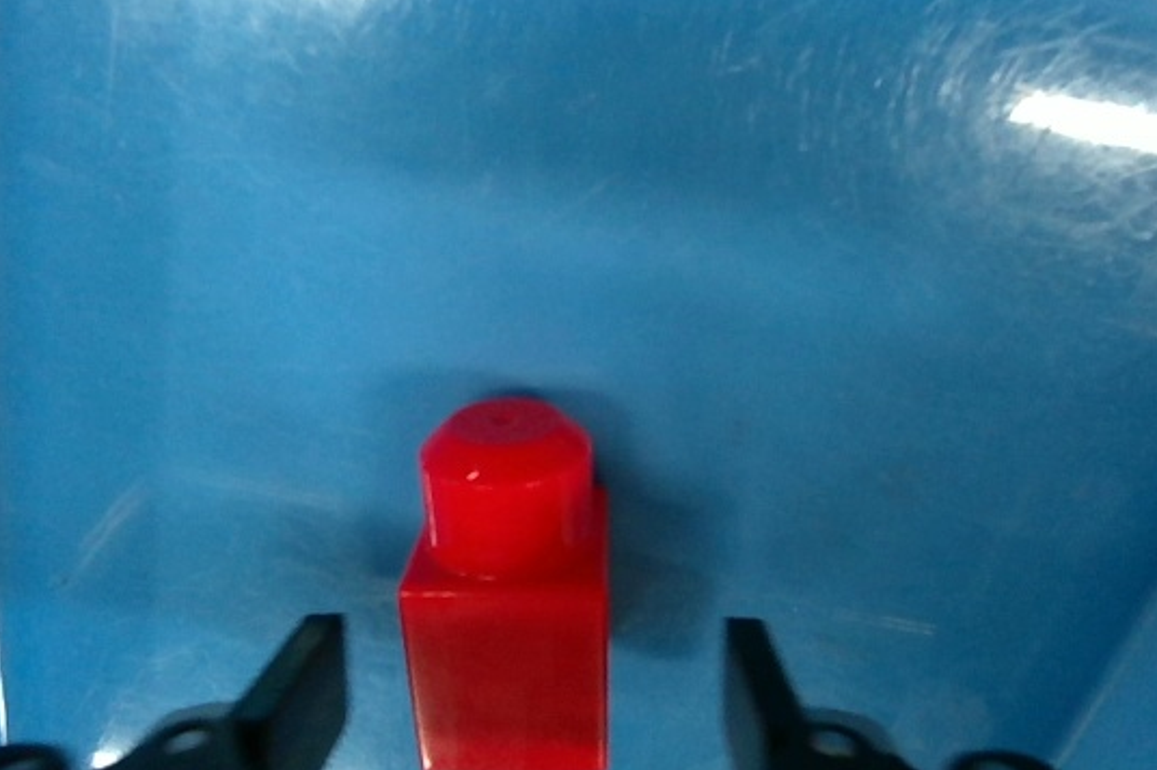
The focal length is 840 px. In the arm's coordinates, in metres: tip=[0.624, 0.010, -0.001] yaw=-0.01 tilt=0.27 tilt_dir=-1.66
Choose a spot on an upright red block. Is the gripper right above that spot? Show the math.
Upright red block: pixel (508, 596)
Where the gripper would land: (534, 668)
Offset right in the image ~ 0.001 m
Offset up in the image ~ 0.040 m
Image right, in the arm's axes = (cos(yaw), sin(yaw)) = (cos(-0.01), sin(-0.01)) = (1.000, -0.010)
Image up, in the arm's axes = (-sin(yaw), cos(yaw)) = (0.010, 1.000)
Move = offset right * image right + offset up * image up = 0.001 * (1.000, -0.010) + 0.040 * (0.010, 1.000) = (0.001, 0.040) m
New position = tip + move = (0.624, 0.010) + (0.001, 0.040) = (0.625, 0.050) m
Distance to move = sqrt(0.001**2 + 0.040**2) = 0.040 m
Lined up (within 0.02 m)? 0.040 >= 0.02, so no
